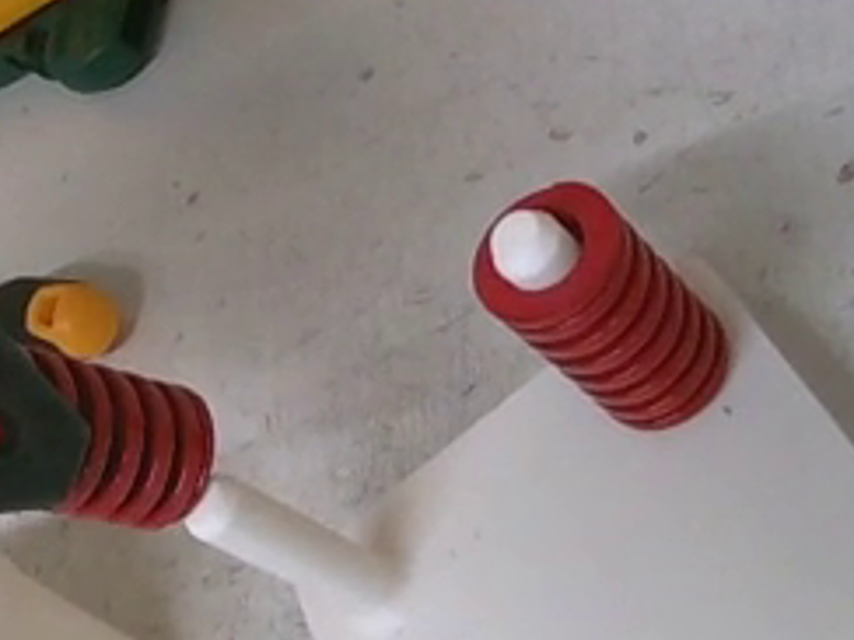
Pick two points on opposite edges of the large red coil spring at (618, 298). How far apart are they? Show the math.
Physical size ≈ 2.7 cm
Opposite edges: (556, 362), (659, 258)
Size in pixels = √((659 - 556)² + (362 - 258)²) = 146 px
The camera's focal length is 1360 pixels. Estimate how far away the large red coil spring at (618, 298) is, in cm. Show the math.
Distance = focal length × physical size / size in pixels = 1360 × 2.7 / 146 = 25.2 cm
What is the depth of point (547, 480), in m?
0.29
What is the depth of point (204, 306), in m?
0.41
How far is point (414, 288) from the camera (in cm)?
36.0
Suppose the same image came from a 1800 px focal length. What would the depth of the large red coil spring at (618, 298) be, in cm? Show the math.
Distance = focal length × physical size / size in pixels = 1800 × 2.7 / 146 = 33.3 cm
